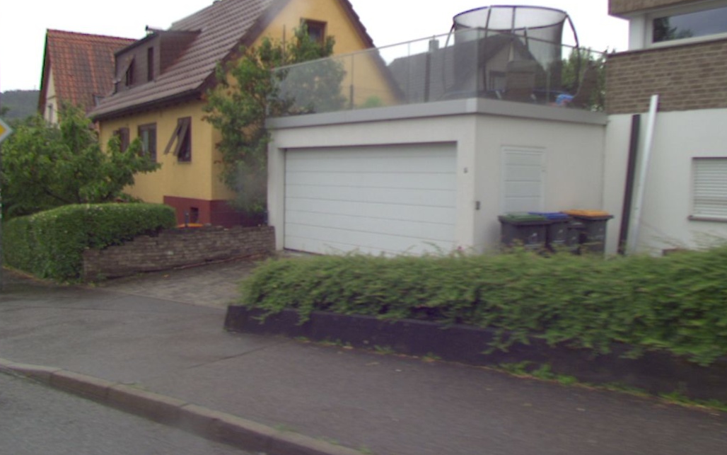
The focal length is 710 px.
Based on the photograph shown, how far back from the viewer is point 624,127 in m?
12.2

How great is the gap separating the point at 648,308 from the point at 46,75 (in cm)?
3392

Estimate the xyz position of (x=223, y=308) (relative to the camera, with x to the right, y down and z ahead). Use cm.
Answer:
(-195, 108, 975)

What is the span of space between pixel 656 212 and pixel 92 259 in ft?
32.0

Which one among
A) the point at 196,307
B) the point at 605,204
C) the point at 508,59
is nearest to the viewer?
the point at 196,307

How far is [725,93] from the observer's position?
10.8 m

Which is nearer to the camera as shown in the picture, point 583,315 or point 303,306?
point 583,315

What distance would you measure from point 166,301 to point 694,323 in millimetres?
7624

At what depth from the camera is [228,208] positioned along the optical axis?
16.7 m

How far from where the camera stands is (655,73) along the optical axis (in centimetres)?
1169

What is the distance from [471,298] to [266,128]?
970cm

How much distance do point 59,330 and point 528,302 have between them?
31.8 ft

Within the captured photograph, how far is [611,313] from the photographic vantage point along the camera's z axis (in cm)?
535

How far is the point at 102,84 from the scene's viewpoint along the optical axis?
31.7 m

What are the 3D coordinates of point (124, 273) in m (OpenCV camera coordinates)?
(-4.40, 0.82, 12.92)

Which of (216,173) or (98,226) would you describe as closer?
(98,226)

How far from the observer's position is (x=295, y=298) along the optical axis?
753 centimetres

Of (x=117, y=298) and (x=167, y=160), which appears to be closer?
(x=117, y=298)

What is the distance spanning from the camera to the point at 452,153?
36.4 feet

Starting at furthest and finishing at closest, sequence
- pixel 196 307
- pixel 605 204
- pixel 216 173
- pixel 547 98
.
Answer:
pixel 216 173
pixel 547 98
pixel 605 204
pixel 196 307

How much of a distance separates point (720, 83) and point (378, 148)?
18.1 ft

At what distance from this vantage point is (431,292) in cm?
645

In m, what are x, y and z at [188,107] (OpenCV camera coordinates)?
(-4.38, -2.91, 17.47)
